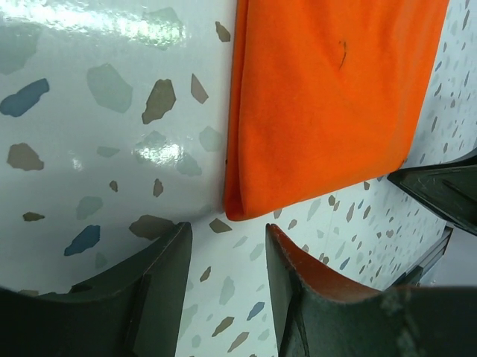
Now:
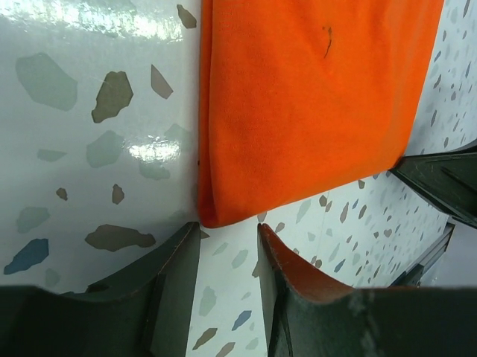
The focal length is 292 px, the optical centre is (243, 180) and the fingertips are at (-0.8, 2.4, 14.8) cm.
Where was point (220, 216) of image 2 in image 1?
[246, 209]
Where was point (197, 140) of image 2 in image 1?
[227, 141]
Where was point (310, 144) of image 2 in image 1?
[326, 146]
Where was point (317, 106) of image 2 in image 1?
[332, 112]
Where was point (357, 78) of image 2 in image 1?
[367, 87]
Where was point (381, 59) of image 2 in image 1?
[389, 69]
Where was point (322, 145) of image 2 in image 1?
[336, 147]
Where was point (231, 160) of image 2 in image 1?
[257, 159]
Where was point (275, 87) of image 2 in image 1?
[298, 95]
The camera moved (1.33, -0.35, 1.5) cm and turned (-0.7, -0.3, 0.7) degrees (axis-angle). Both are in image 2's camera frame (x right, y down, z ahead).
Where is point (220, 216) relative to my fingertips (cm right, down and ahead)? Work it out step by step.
Same point in image 1: (246, 209)
Lens distortion: small
With the camera's turn undone = (246, 209) rotated by (0.7, 0.3, -0.7) degrees = (248, 205)
Parallax in x = 248 − 220 = 28 px
Pixels from centre = 248 − 243 = 5 px
Depth = (focal length × move right − pixels from centre × move ahead) ÷ parallax = (292 × 1.33 − 5 × 1.5) ÷ 28 = (388.36 − 7.5) ÷ 28 = 380.86 ÷ 28 = 13.6 cm
Right of the camera = (x − centre x) × depth ÷ focal length = (220 − 243) × 13.6 ÷ 292 = -1.1 cm
Down from the camera = (y − centre y) × depth ÷ focal length = (216 − 180) × 13.6 ÷ 292 = 1.7 cm
From the fingertips = (right, down, depth) − fingertips = (-1.1, 1.7, 13.6) − (-0.8, 2.4, 14.8) = (-0.3, -0.7, -1.2) cm
Is that point where the fingertips would close? maybe
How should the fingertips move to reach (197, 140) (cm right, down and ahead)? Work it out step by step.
Same point in image 1: (227, 141)
Lens distortion: small
With the camera's turn undone = (227, 141) rotated by (0.7, 0.3, -0.7) degrees = (228, 138)
Parallax in x = 228 − 197 = 31 px
Pixels from centre = 228 − 243 = -15 px
Depth = (focal length × move right − pixels from centre × move ahead) ÷ parallax = (292 × 1.33 − (-15) × 1.5) ÷ 31 = (388.36 − (-22.5)) ÷ 31 = 410.86 ÷ 31 = 13.3 cm
Right of the camera = (x − centre x) × depth ÷ focal length = (197 − 243) × 13.3 ÷ 292 = -2.1 cm
Down from the camera = (y − centre y) × depth ÷ focal length = (140 − 180) × 13.3 ÷ 292 = -1.8 cm
From the fingertips = (right, down, depth) − fingertips = (-2.1, -1.8, 13.3) − (-0.8, 2.4, 14.8) = (-1.3, -4.2, -1.5) cm
Is that point where the fingertips would close? no
